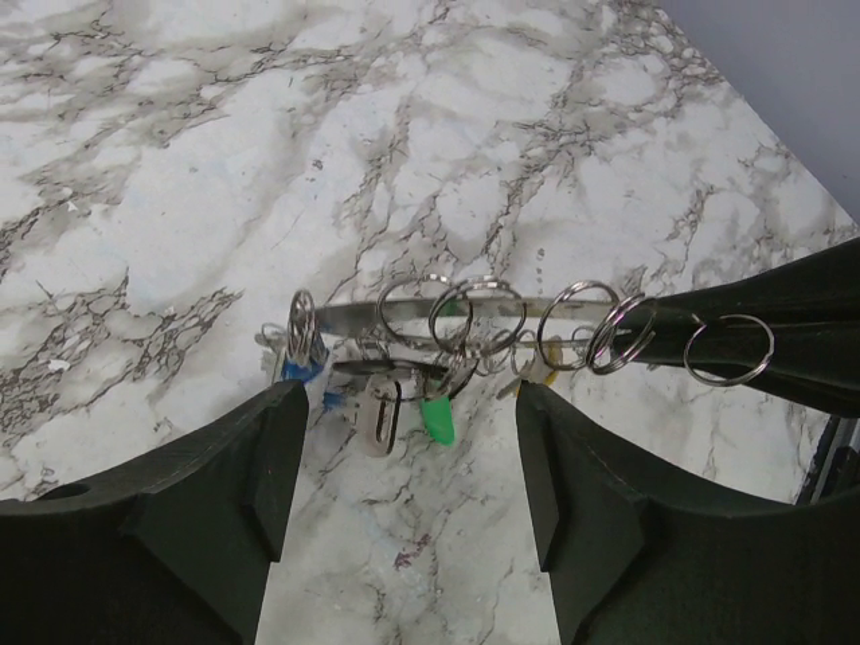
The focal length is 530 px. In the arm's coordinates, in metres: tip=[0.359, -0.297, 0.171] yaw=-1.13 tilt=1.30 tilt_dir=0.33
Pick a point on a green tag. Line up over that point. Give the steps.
Green tag: at (437, 415)
Where the gripper would land: (317, 470)
Error right in the image ≈ 0.061 m
Error up in the image ≈ 0.031 m
Image right, in the arm's axes = (cos(yaw), sin(yaw)) = (cos(-1.13), sin(-1.13)) = (0.427, -0.904)
Image up, in the arm's axes = (-sin(yaw), cos(yaw)) = (0.904, 0.427)
Move = error right × image right + error up × image up = 0.061 × (0.427, -0.904) + 0.031 × (0.904, 0.427) = (0.054, -0.042) m
Goal = tip + move = (0.359, -0.297) + (0.054, -0.042) = (0.413, -0.339) m
Length of the move = √(0.054² + (-0.042)²) = 0.068 m
Already lined up (within 0.02 m)? 0.068 ≥ 0.02, so no
